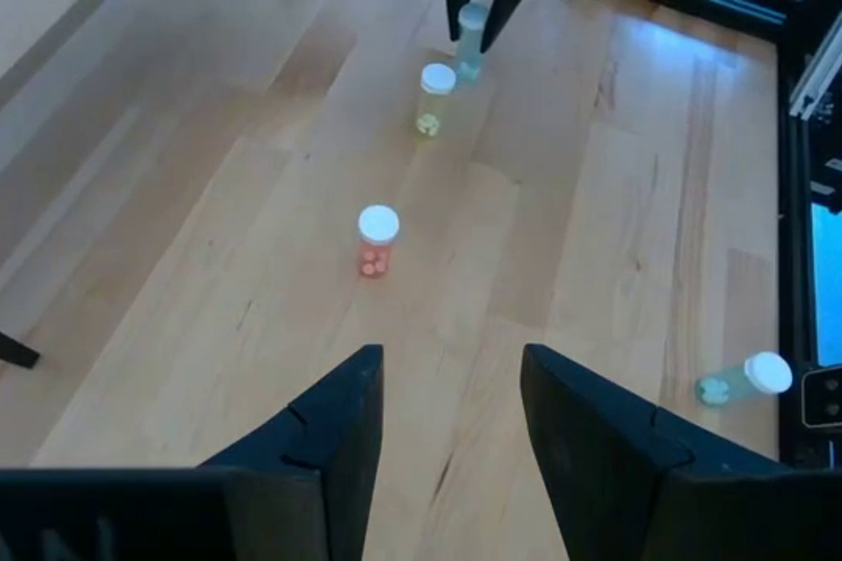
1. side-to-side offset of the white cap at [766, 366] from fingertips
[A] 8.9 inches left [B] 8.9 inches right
B
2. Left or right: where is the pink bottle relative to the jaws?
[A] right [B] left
B
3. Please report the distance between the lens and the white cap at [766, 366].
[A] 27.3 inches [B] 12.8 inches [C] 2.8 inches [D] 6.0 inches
B
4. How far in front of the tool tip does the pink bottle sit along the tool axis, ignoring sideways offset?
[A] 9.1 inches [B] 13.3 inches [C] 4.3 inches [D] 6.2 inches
A
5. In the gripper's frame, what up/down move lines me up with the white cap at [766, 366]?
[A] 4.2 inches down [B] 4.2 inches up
A
